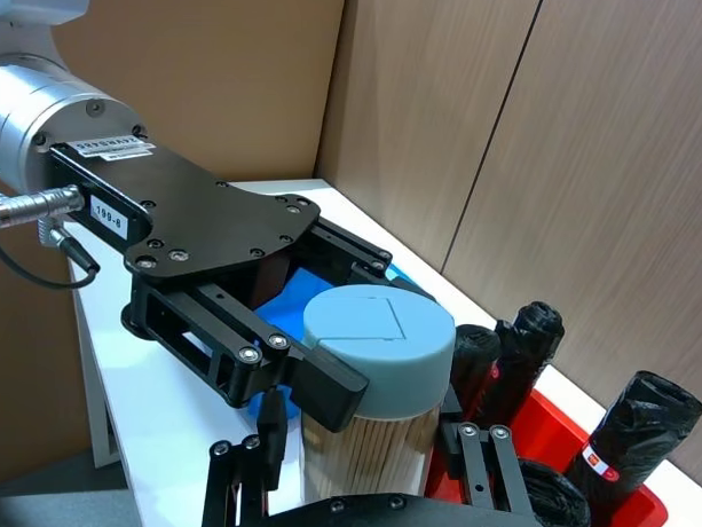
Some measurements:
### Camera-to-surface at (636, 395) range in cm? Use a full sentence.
The distance between the lens and the surface at (636, 395) is 32.4 cm.

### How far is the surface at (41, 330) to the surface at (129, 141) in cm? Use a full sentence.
The real-world distance between the surface at (41, 330) and the surface at (129, 141) is approximately 73.8 cm.

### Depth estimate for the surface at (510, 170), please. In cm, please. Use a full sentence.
The camera is separated from the surface at (510, 170) by 60.0 cm.

